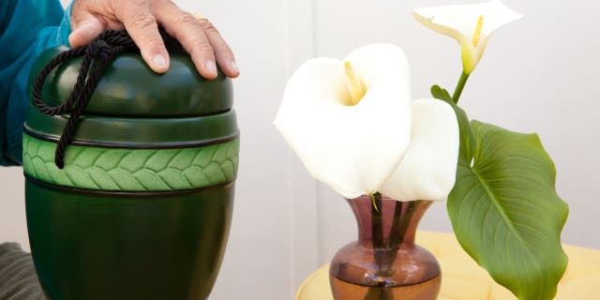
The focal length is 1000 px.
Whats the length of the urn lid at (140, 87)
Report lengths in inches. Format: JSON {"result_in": 7.2}
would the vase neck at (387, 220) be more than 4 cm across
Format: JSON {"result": true}
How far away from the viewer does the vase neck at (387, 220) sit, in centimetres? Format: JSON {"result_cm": 99.8}
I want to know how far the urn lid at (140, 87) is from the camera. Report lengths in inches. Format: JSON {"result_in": 35.4}
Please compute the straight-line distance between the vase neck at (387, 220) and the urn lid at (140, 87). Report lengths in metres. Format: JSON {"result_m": 0.283}
